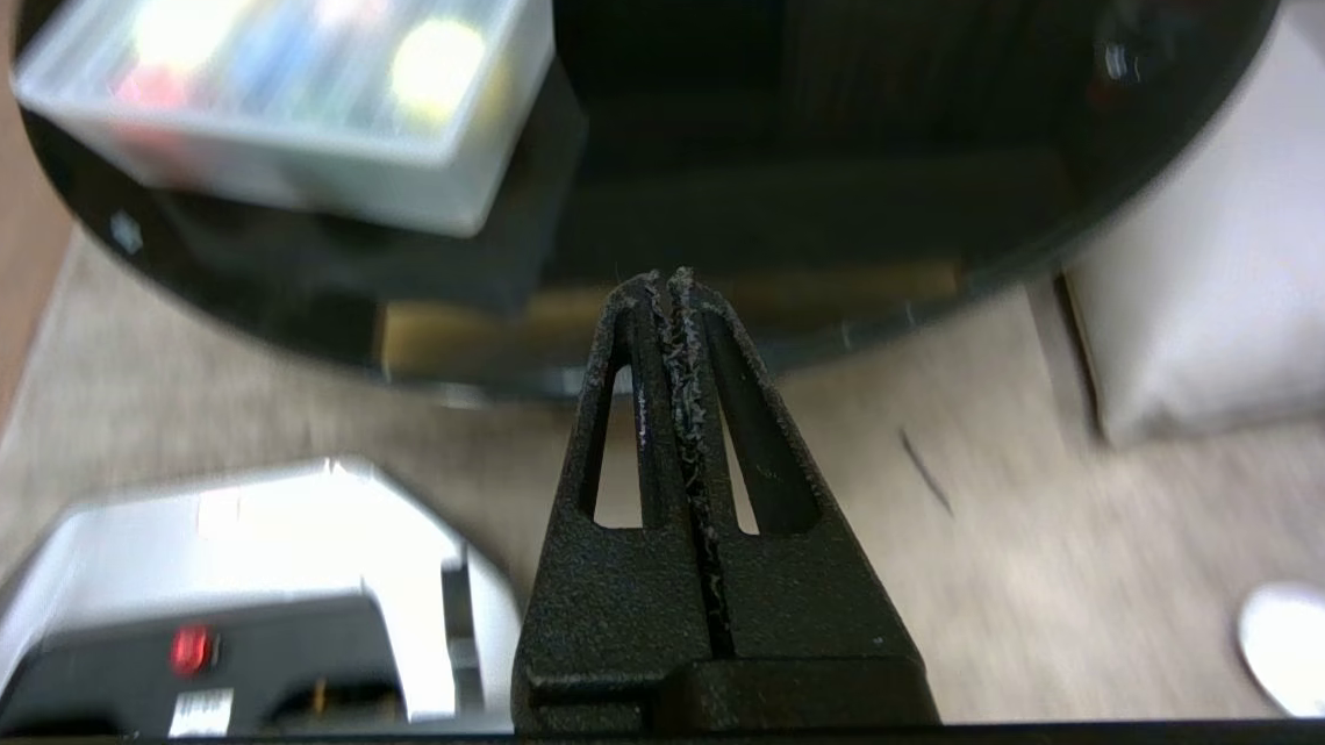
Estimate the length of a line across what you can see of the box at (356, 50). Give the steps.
True size ~ 28.3 cm
Edges: (65, 3), (540, 80)
Apparent size = sqrt((540 - 65)**2 + (80 - 3)**2) = 481 px
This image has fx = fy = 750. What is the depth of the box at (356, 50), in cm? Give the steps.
Depth = focal length * true size / apparent size = 750 * 28.3 / 481 = 44.1 cm
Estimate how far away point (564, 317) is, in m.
0.39
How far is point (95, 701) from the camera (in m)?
0.52
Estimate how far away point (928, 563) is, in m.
0.69
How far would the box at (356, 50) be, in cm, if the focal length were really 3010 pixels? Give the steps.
Depth = focal length * true size / apparent size = 3010 * 28.3 / 481 = 177.1 cm
